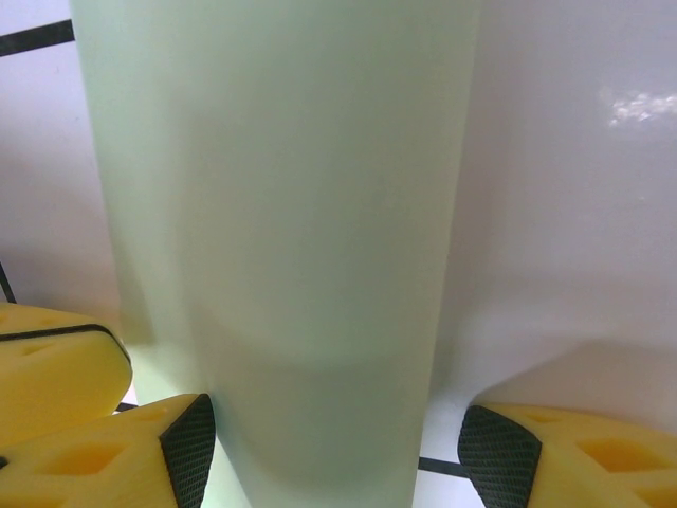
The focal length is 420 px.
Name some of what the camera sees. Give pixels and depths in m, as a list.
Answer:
- paper (286, 212): 0.071 m

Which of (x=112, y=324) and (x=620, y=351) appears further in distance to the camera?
(x=112, y=324)

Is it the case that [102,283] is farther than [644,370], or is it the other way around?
[102,283]

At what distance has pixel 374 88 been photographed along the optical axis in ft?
0.199

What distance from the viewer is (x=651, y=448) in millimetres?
64

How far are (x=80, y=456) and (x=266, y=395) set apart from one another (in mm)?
33

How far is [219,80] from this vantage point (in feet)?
0.220

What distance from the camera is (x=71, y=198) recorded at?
0.324 ft

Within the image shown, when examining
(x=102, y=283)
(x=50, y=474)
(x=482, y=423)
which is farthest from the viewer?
(x=102, y=283)

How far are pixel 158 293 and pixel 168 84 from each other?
0.046 meters

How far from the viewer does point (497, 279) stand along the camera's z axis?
0.239 ft

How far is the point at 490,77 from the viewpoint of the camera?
6.2 centimetres

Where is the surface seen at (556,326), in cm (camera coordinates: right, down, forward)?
(3.8, 1.2, 7.2)

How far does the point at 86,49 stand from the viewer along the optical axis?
0.080 metres

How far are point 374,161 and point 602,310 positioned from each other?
1.78 inches

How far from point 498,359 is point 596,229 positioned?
1.14 inches

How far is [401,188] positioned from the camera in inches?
2.61

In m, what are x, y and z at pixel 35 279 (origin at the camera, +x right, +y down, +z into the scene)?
(-0.084, 0.006, 0.114)
